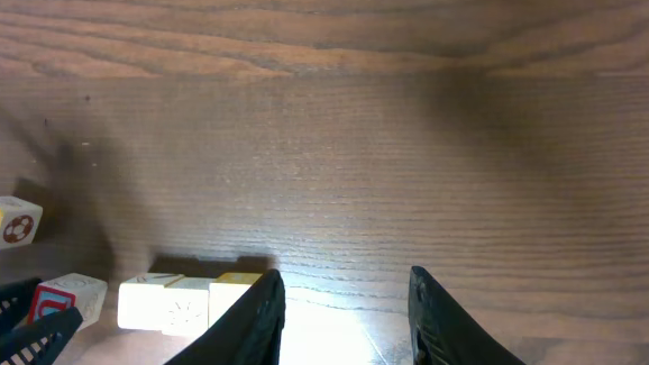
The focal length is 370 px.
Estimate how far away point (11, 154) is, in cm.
28.2
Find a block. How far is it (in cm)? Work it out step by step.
Pixel: (11, 213)
Opposite edges: (12, 197), (12, 246)
Apparent size = 246 - 197 = 49 px
True size ≈ 3.6 cm
Depth = focal length · true size / apparent size = 370 · 3.6 / 49 = 27.2 cm
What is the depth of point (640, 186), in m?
0.25
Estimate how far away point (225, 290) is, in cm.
23.5
